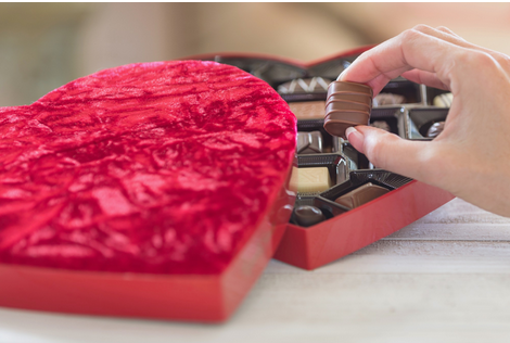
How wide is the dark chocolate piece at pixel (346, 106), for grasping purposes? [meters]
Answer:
Approximately 0.03 metres
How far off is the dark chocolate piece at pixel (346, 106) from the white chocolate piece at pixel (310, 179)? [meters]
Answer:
Approximately 0.06 metres
